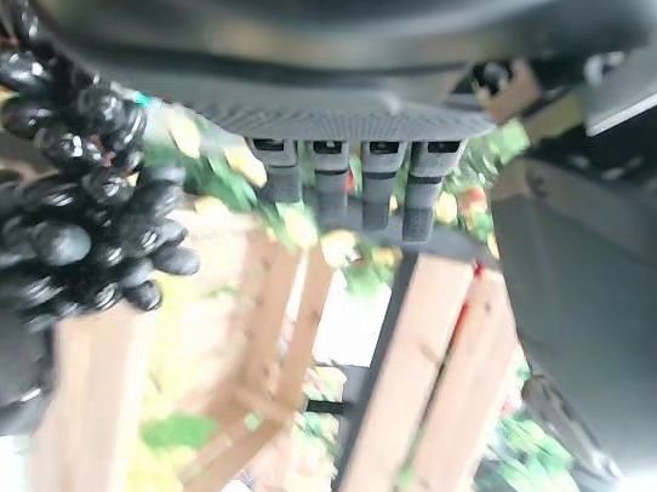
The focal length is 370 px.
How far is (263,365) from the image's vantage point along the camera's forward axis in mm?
700

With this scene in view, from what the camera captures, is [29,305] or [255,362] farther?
[255,362]

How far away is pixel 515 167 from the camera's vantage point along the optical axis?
62mm

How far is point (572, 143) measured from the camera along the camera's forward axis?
53 mm

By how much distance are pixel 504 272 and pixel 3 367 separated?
0.226 metres

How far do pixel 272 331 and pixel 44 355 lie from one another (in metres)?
0.488

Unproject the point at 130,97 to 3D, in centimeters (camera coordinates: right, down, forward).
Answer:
(-8.8, -6.6, 17.2)

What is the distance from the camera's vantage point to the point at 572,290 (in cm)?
6.1

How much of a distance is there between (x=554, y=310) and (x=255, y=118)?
67 millimetres

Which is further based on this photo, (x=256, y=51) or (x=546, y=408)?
(x=546, y=408)

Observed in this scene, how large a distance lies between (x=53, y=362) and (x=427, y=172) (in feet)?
0.794

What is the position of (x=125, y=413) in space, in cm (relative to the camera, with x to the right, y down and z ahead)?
(-17.4, 14.4, 32.2)

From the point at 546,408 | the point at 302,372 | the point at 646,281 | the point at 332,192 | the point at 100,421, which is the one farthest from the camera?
the point at 302,372

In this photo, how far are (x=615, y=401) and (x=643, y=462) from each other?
1.4 cm

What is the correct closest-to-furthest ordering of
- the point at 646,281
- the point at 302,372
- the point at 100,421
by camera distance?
1. the point at 646,281
2. the point at 100,421
3. the point at 302,372

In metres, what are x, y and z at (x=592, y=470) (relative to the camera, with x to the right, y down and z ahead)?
(0.060, 0.051, 0.080)

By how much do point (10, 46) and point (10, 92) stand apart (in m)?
0.018

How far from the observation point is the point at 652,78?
0.045 m

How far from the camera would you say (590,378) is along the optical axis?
6.5cm

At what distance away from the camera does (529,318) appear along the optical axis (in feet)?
0.252

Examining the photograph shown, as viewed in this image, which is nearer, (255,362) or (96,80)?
(96,80)

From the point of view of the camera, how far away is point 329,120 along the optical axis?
74 mm

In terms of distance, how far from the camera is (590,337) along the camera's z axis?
61 millimetres
